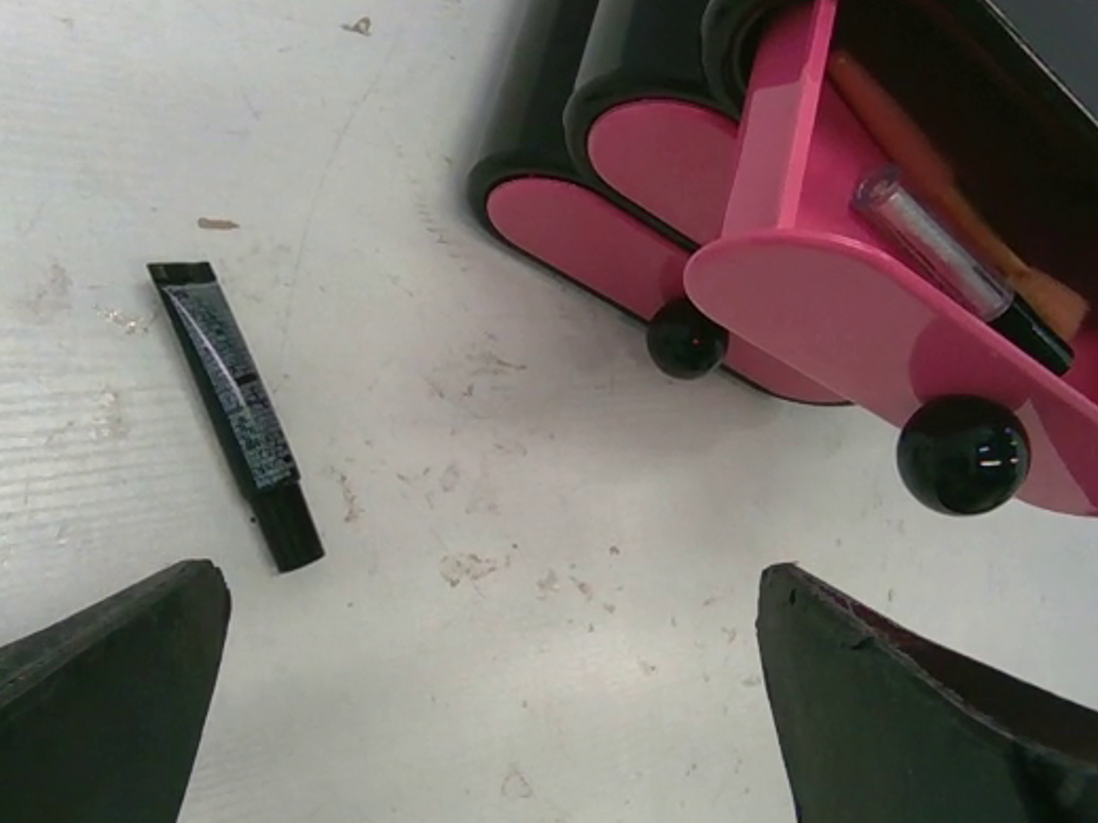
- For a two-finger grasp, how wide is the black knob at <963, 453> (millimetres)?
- 30 millimetres
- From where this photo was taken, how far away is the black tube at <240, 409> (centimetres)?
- 27 centimetres
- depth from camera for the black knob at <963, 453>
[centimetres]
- 22 centimetres
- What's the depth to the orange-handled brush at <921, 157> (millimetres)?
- 246 millimetres
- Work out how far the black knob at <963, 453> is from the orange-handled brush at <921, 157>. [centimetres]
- 9 centimetres
